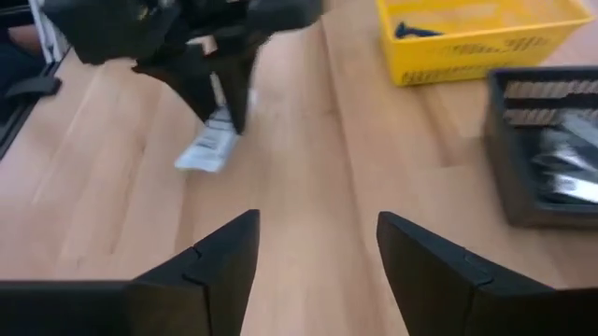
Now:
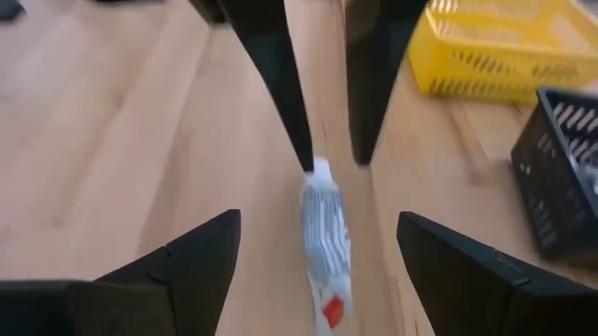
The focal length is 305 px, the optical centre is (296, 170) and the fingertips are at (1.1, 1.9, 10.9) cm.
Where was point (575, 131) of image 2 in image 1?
[536, 102]
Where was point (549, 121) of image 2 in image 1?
[497, 103]
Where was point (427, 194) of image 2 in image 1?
[403, 181]
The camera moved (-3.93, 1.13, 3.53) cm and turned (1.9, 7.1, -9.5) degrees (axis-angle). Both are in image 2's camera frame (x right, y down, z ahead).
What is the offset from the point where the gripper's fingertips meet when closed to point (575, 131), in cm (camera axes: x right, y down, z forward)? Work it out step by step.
In image 1: (536, 102)
Lens distortion: small
Corrected for the turn = (536, 102) rotated by (-1.9, -7.1, 9.5) degrees = (485, 152)
Parallax in x = 485 - 575 = -90 px
Pixels from centre = 485 - 296 = 189 px
Depth = (focal length · move right - pixels from centre · move ahead) / parallax = (305 · (-3.93) - 189 · 3.53) / (-90) = (-1198.65 - 667.17) / (-90) = -1865.82 / (-90) = 20.7 cm
Right of the camera ≈ 19.2 cm
Down from the camera ≈ -2.7 cm
From the fingertips = (right, down, depth) - fingertips = (19.2, -2.7, 20.7) - (1.1, 1.9, 10.9) = (18.1, -4.6, 9.8) cm
Is that point where the fingertips would close? no
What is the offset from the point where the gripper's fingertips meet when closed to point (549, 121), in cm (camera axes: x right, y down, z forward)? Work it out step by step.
In image 1: (497, 103)
Lens distortion: small
Corrected for the turn = (497, 103) rotated by (-1.9, -7.1, 9.5) degrees = (453, 146)
Parallax in x = 453 - 549 = -96 px
Pixels from centre = 453 - 296 = 157 px
Depth = (focal length · move right - pixels from centre · move ahead) / parallax = (305 · (-3.93) - 157 · 3.53) / (-96) = (-1198.65 - 554.21) / (-96) = -1752.86 / (-96) = 18.3 cm
Right of the camera ≈ 15.4 cm
Down from the camera ≈ -3.0 cm
From the fingertips = (right, down, depth) - fingertips = (15.4, -3.0, 18.3) - (1.1, 1.9, 10.9) = (14.3, -4.9, 7.4) cm
Is that point where the fingertips would close? no
